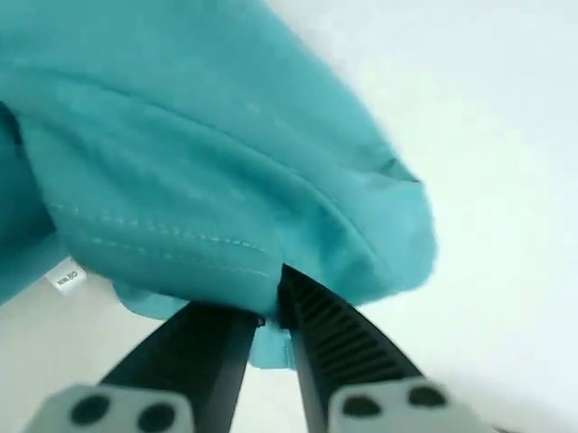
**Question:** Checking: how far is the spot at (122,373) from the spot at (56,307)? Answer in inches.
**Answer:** 4.3 inches

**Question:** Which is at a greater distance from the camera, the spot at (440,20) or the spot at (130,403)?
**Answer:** the spot at (440,20)

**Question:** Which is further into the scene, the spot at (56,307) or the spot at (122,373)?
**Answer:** the spot at (56,307)

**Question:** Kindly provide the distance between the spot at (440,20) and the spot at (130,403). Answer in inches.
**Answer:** 7.7 inches

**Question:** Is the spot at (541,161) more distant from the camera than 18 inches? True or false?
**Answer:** false

